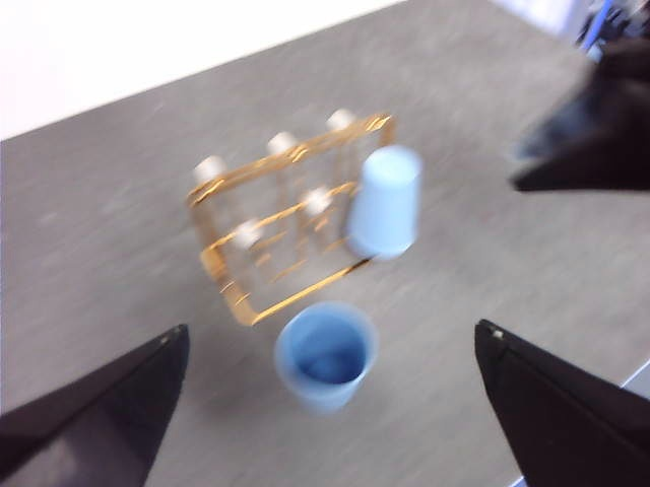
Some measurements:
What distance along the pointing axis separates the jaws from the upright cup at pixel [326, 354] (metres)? 0.306 m
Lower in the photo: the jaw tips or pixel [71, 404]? Pixel [71, 404]
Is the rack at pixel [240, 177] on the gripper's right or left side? Left
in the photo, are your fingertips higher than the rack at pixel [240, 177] No
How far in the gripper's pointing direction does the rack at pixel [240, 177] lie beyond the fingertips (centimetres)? 36.2 cm
